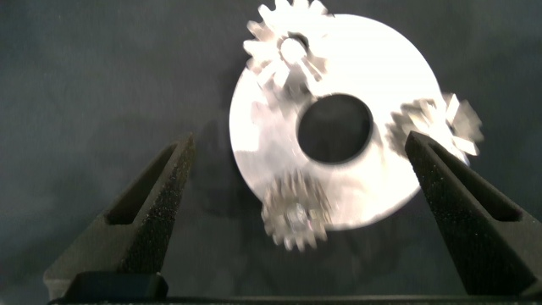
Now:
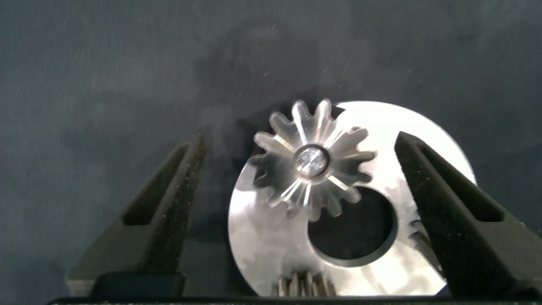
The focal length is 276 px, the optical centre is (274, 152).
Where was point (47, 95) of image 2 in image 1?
[81, 21]
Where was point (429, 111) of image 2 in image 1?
[396, 25]
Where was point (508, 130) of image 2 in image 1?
[465, 41]
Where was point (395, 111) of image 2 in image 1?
[365, 21]
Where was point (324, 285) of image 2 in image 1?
[312, 182]
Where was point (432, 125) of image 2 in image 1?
[397, 34]
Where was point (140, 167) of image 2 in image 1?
[156, 82]
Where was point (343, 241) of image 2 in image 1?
[328, 146]
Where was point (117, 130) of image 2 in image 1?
[137, 51]
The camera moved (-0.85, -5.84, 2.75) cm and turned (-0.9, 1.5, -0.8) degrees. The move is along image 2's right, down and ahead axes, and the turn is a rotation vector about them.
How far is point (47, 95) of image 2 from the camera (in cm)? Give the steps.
In image 1: (81, 21)
Lens distortion: small
Corrected for the turn = (81, 21) rotated by (0.9, -1.5, 0.8) degrees = (70, 10)
Parallax in y = 10 - 95 = -85 px
Pixels from centre = 10 - 152 = -142 px
Depth = (focal length · move down - pixels from centre · move ahead) / parallax = (276 · (-5.84) - (-142) · 2.75) / (-85) = (-1611.84 - (-390.5)) / (-85) = -1221.34 / (-85) = 14.4 cm
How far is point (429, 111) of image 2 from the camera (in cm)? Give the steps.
In image 1: (396, 25)
Lens distortion: small
Corrected for the turn = (396, 25) rotated by (0.9, -1.5, 0.8) degrees = (390, 23)
Parallax in y = 23 - 111 = -88 px
Pixels from centre = 23 - 152 = -129 px
Depth = (focal length · move down - pixels from centre · move ahead) / parallax = (276 · (-5.84) - (-129) · 2.75) / (-88) = (-1611.84 - (-354.75)) / (-88) = -1257.09 / (-88) = 14.3 cm
